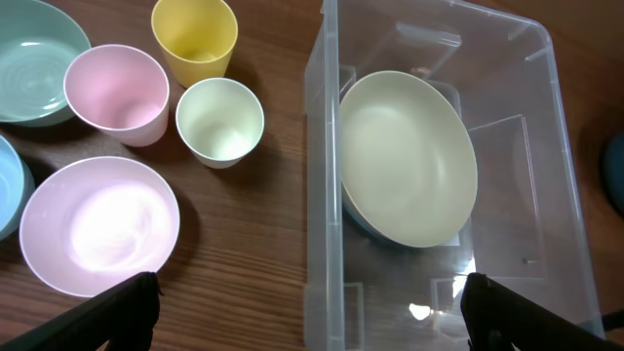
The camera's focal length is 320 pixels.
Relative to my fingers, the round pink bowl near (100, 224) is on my left.
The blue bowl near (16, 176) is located 12.3 in from the end effector's fingertips.
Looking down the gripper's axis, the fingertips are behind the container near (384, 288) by 8.4 in.
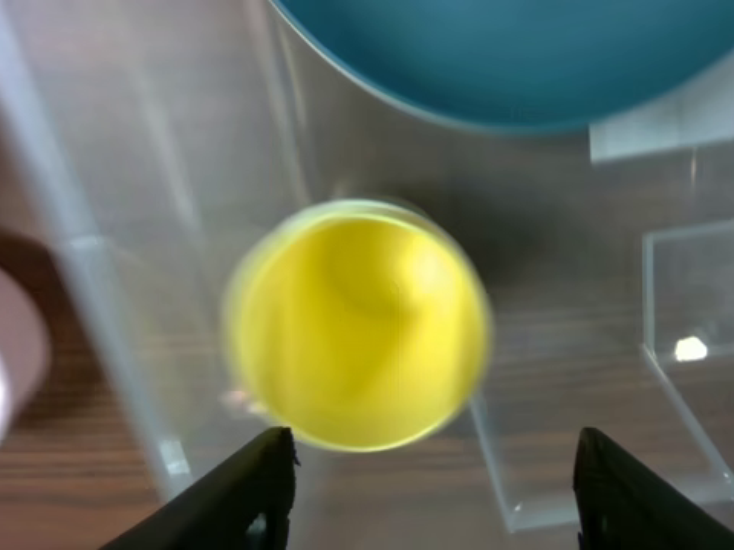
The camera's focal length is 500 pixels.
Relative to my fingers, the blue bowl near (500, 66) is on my right.
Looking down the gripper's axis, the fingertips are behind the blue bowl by 6.1 in.
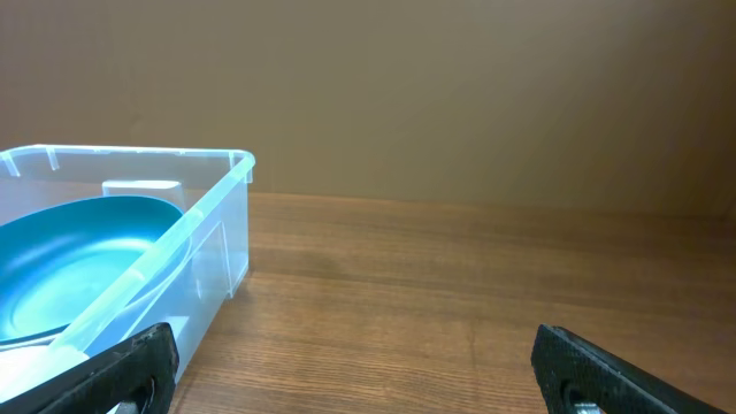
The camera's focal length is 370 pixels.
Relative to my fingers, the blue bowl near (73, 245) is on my left.
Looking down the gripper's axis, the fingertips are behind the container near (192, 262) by 6.6 in.
